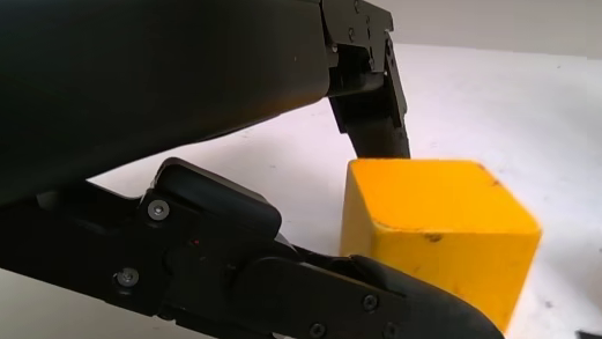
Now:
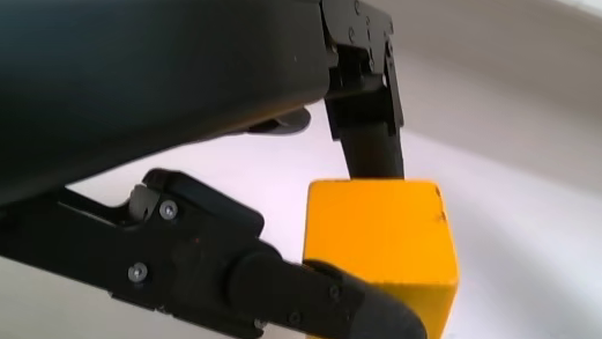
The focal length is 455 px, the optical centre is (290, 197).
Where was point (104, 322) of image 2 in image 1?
hidden
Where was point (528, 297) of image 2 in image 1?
out of view
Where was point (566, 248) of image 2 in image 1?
out of view
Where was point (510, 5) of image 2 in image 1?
out of view
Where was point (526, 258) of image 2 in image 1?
out of view
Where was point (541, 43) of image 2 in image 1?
out of view
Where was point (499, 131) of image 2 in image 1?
out of view
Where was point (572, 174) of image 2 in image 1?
out of view
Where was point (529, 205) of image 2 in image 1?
out of view
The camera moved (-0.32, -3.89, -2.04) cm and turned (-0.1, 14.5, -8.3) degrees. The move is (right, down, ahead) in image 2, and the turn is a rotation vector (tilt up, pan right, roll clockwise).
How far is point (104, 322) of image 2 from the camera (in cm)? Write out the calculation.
Match in image 1: hidden, so can't triangulate
Depth ≈ 19.6 cm
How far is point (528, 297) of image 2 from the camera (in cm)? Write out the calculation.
Match in image 1: out of view, so can't triangulate
Depth ≈ 31.8 cm
